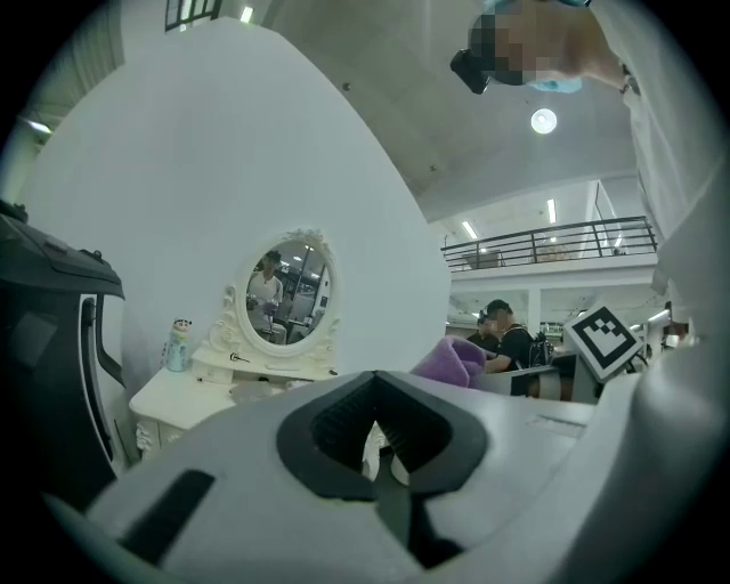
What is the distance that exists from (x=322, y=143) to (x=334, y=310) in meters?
1.191

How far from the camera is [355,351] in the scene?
1107mm

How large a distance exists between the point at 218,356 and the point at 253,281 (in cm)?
40.0

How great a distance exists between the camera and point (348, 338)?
1079 mm

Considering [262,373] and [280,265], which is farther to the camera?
[280,265]

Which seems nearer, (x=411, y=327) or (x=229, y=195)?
(x=229, y=195)

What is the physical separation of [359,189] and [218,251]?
3.353ft

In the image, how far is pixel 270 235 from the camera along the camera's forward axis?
2.633ft

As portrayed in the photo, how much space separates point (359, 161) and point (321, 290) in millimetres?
1092

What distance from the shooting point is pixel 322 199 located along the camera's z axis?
3.273 feet

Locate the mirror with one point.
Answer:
(285, 300)

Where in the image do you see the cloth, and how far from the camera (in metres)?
(453, 363), 0.146 metres

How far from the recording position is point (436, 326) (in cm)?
183.9

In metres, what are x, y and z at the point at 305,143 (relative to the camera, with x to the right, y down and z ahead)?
(-0.436, -0.988, 0.915)

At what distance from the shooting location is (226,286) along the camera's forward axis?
66.8 cm

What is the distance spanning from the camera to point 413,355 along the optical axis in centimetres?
153.4

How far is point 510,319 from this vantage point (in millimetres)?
1246

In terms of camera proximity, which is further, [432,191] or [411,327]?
[432,191]

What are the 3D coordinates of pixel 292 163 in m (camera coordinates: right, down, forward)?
(-0.473, -0.772, 0.867)
